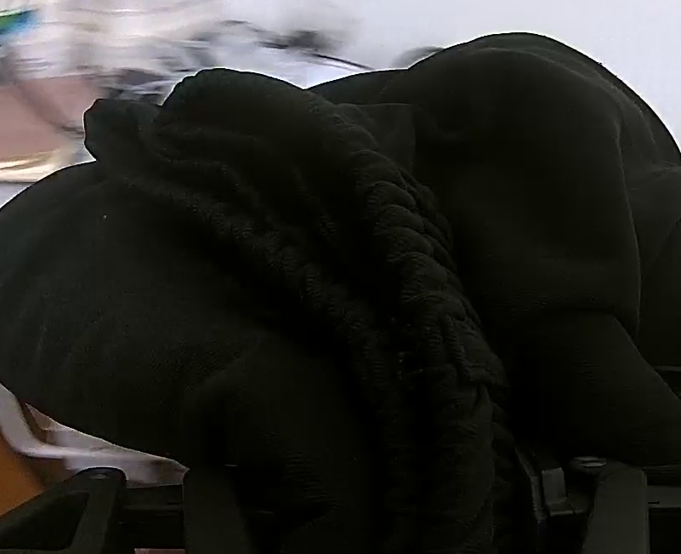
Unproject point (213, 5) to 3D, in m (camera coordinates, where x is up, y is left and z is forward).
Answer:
(0.387, 0.191, 0.848)

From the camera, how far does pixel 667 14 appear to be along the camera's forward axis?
2.030 feet

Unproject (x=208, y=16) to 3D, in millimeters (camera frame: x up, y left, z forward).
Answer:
(367, 195, 841)

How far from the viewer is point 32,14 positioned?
0.73m

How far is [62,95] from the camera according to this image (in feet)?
2.12

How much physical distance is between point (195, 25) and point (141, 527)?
84.9 cm

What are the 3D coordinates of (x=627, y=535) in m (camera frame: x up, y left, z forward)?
(-0.033, -0.035, 0.069)

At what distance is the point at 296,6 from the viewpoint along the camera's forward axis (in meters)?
0.82

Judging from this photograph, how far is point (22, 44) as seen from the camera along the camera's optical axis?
716 millimetres

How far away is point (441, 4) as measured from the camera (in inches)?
29.05

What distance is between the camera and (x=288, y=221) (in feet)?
0.35

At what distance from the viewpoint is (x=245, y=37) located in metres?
0.81

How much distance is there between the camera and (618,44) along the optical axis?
66.6cm
